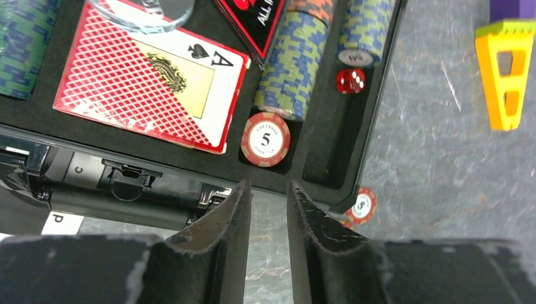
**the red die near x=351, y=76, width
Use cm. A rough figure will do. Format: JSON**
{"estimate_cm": 2}

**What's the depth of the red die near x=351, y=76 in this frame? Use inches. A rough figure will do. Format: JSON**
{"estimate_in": 9}

